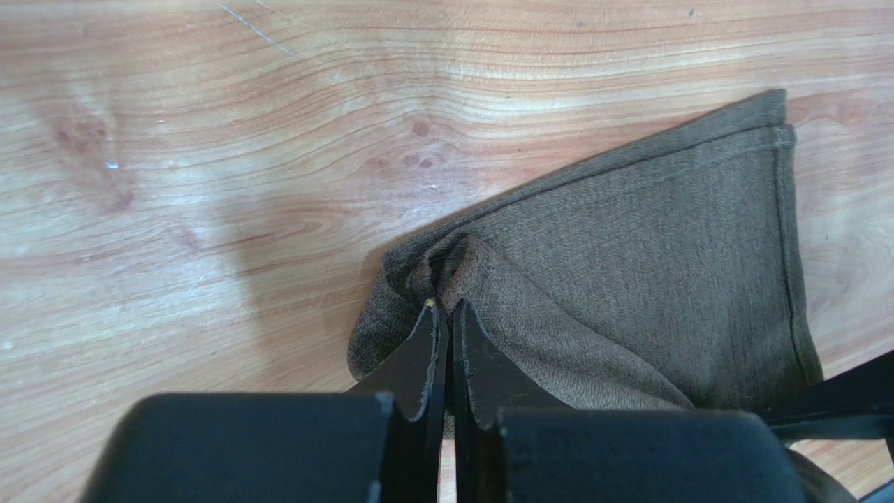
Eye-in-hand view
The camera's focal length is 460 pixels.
Input: Compute the lateral displacement of the cloth at (622,266) from the center of the fingertips. [centimeters] Use a full sentence.
Output: The lateral shift required before the jaws line up with the cloth at (622,266) is 7.2 centimeters right.
Input: What is the projected distance from the fingertips to the cloth at (622,266) along the approach direction? [centimeters] Use a full sentence.
Output: The along-axis distance from the fingertips to the cloth at (622,266) works out to 3.8 centimeters.
